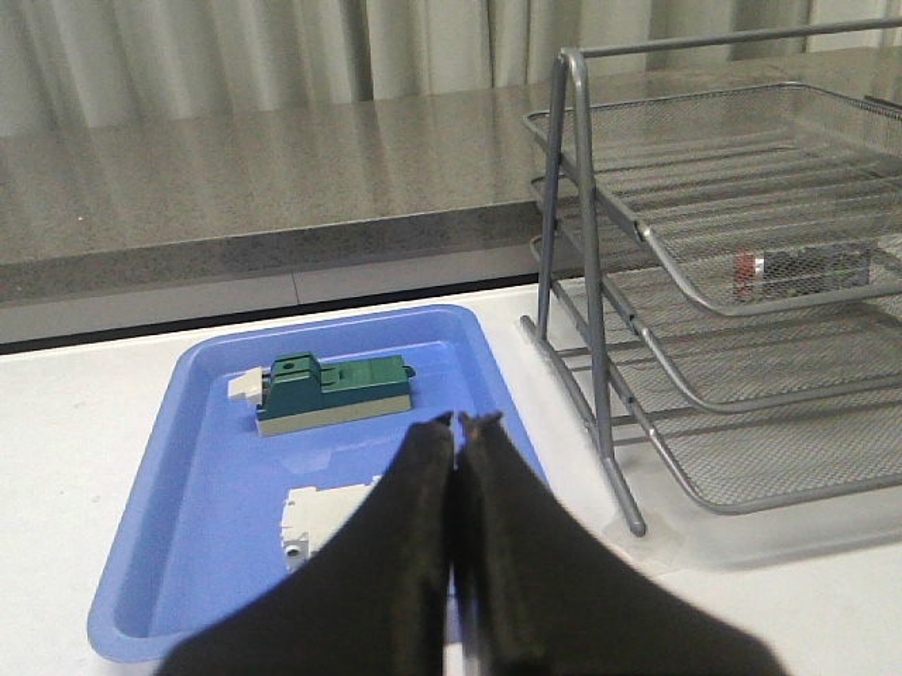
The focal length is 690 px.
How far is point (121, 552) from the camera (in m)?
0.411
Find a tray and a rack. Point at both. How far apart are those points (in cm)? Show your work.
Tray: pixel (195, 549), depth: about 44.0 cm
Rack: pixel (719, 249), depth: about 42.0 cm
Difference across the image: about 37.5 cm
Depth difference = 44.0 - 42.0 = 2.0 cm
Straight-line distance = sqrt(difference across the image^2 + depth difference^2) = sqrt(37.5^2 + 2.0^2) = 37.6 cm
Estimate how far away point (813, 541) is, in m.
0.407
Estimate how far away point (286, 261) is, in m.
0.711
